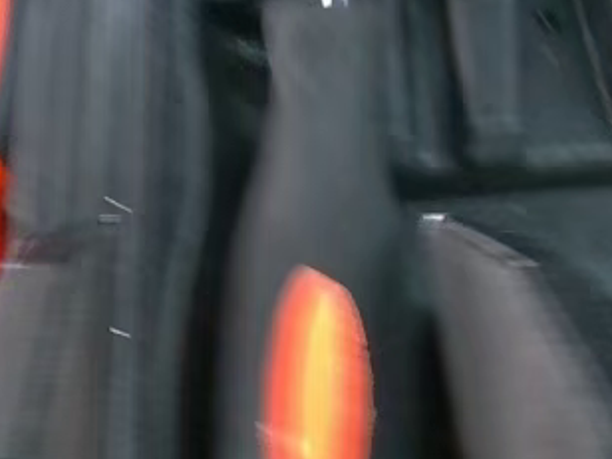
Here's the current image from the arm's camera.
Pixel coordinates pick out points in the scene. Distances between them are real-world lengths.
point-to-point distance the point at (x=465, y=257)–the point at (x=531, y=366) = 2.7 centimeters
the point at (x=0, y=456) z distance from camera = 6.0 centimeters
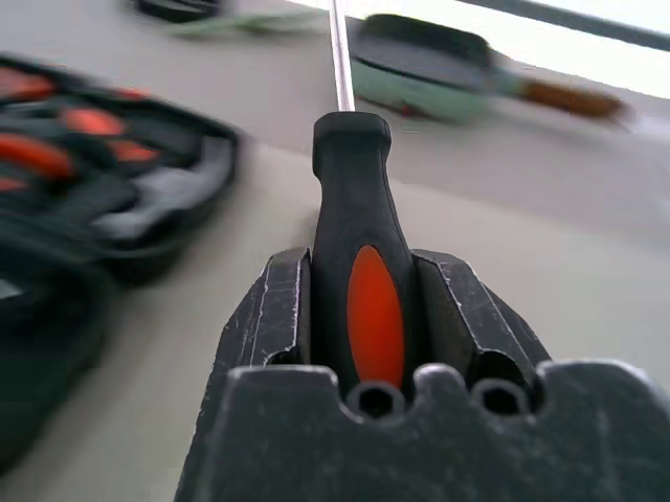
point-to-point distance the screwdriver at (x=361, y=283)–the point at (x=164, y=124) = 25.9 centimeters
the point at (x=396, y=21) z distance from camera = 47.7 centimeters
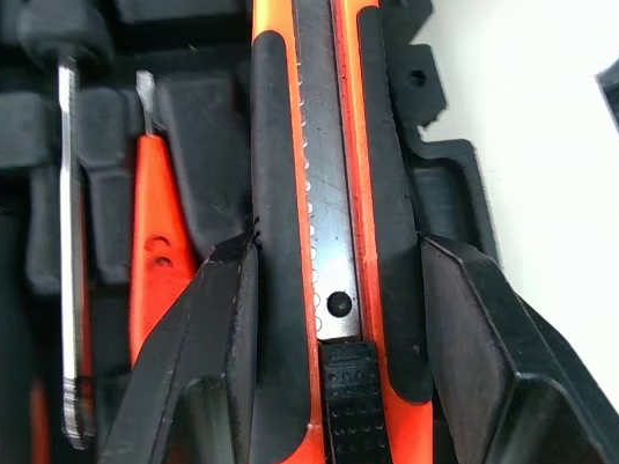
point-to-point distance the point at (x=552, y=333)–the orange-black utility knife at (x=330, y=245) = 5.0 centimeters
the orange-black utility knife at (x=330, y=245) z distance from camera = 10.5 centimeters
